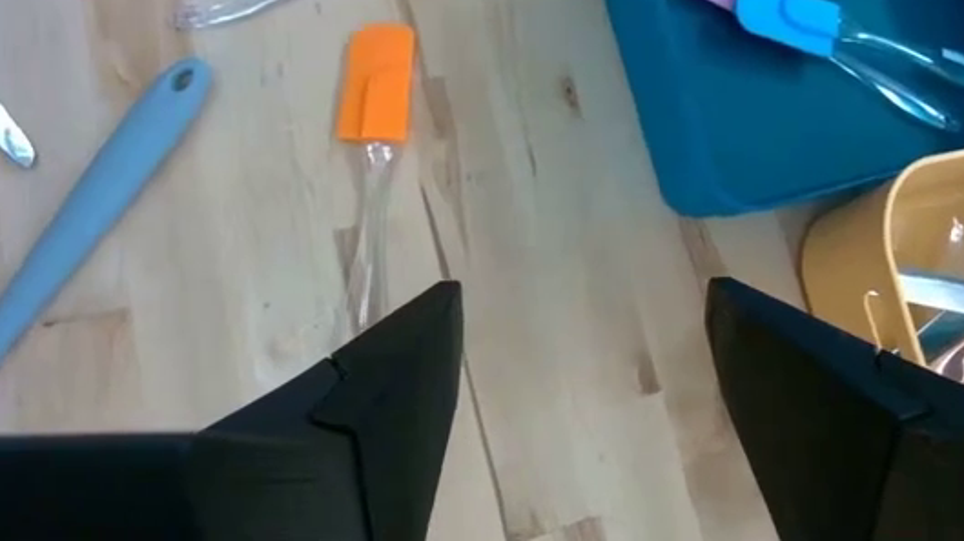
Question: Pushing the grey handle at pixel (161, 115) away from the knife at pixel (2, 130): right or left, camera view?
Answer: right

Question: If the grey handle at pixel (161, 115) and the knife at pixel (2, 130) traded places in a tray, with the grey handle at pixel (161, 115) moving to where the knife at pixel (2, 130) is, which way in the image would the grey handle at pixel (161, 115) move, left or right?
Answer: left

